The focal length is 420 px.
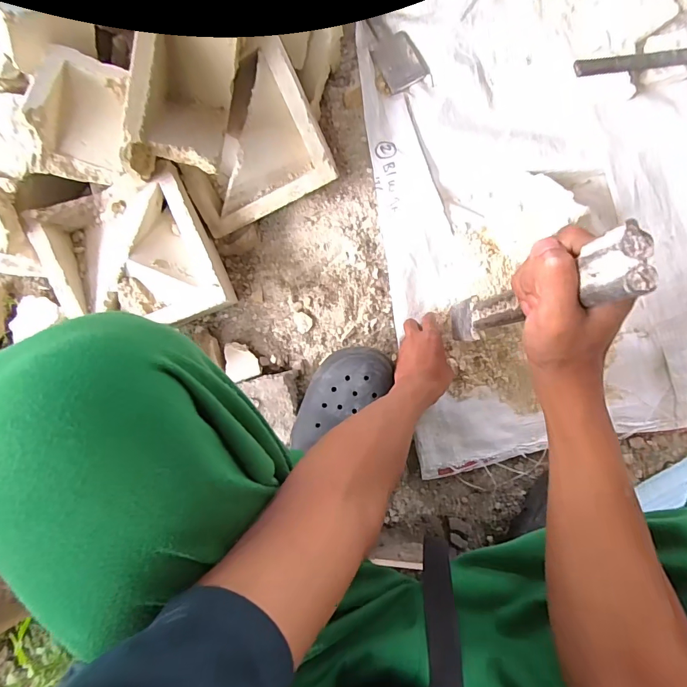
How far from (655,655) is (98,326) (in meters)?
0.346

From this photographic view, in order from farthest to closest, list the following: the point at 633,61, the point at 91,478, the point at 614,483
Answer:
the point at 633,61 > the point at 614,483 > the point at 91,478

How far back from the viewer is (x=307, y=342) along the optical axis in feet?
2.058

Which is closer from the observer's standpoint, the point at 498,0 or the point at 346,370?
the point at 346,370

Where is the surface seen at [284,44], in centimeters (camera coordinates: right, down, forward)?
(-8.2, -41.1, 58.2)

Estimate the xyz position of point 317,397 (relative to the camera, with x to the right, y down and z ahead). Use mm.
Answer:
(-35, 71, 561)

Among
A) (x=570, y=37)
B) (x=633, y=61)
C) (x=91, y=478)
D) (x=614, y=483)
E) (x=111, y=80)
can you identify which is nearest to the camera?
(x=91, y=478)

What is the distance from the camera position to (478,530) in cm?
61.3

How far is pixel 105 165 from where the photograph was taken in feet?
1.756

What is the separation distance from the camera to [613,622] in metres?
0.254

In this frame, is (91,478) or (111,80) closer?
(91,478)

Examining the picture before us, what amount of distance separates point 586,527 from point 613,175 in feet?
1.740

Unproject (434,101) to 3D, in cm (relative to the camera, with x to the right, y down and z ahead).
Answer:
(13.7, -36.4, 63.6)

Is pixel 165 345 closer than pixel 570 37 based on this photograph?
Yes

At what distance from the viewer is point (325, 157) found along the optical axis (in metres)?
0.564

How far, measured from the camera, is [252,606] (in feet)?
0.650

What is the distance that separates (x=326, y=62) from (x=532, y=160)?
0.327 m

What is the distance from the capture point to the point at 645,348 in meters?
0.606

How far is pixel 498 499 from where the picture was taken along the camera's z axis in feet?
2.013

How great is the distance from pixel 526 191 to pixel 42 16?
62.2 cm

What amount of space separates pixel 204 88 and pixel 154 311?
283 mm

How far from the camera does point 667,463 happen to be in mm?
594

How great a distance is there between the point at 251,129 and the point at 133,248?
0.721ft
